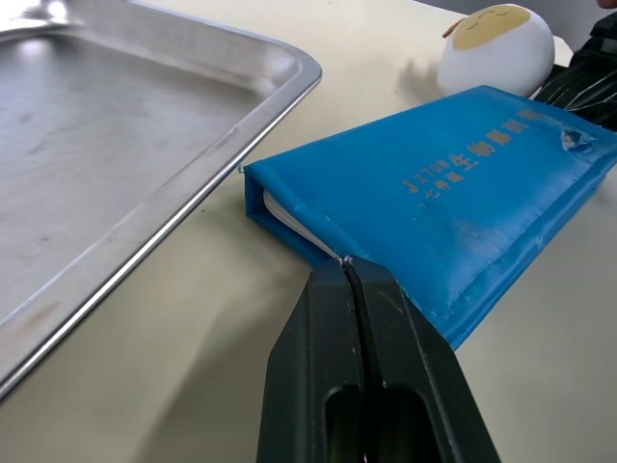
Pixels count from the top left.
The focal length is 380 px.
Operator: Compared to the spot at <63, 249>, how much farther from the lens is the spot at <375, 183>? In cm, please.
Robot: 2.2cm
Operator: Compared to the spot at <123, 383>, how much farther from the lens is the spot at <322, 218>? In cm, please.
Robot: 3.1cm
Operator: Compared to the spot at <215, 160>, how much farther from the lens is the spot at <549, 53>? In cm, please.
Robot: 10.6cm
Operator: Distance of the spot at <243, 84> from the lens? In cm, please.
Robot: 22.0cm
